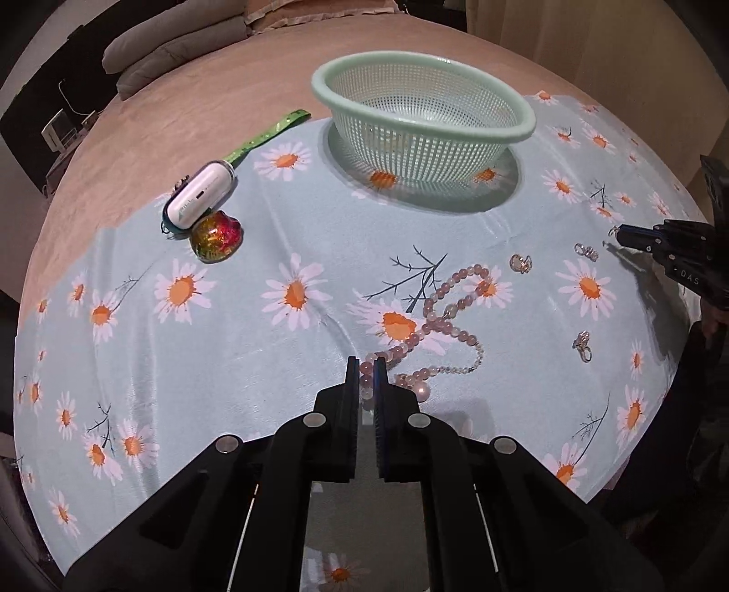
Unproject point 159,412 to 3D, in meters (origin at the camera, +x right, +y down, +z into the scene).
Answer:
(-0.148, 0.083, 0.150)

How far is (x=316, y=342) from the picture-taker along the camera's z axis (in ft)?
0.575

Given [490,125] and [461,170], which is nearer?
[461,170]

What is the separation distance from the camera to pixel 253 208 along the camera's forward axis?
0.746 ft

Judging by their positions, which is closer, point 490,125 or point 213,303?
point 213,303

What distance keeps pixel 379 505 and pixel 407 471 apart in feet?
0.339

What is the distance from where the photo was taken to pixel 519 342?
6.79 inches

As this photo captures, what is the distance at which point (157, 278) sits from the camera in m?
0.200

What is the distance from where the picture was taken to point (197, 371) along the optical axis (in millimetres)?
165

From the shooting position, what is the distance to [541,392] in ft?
0.515

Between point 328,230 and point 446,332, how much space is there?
0.115 m

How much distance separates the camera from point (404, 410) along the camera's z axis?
0.267 feet

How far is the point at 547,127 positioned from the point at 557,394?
36.7cm

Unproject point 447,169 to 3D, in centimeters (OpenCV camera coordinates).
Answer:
(6.7, -10.2, 20.3)

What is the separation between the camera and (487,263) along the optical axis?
0.659 ft

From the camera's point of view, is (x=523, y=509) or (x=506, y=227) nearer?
(x=523, y=509)

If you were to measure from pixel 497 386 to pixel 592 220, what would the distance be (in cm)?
22.8
